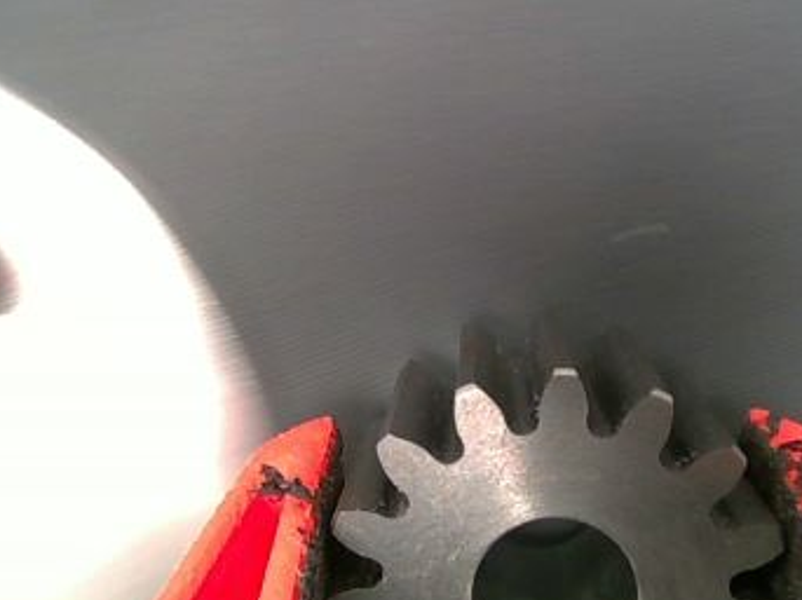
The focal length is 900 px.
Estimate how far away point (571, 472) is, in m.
0.08
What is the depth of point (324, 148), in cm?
11.3
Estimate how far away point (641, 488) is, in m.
0.08
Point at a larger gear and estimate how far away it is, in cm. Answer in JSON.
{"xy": [608, 584], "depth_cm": 8.5}
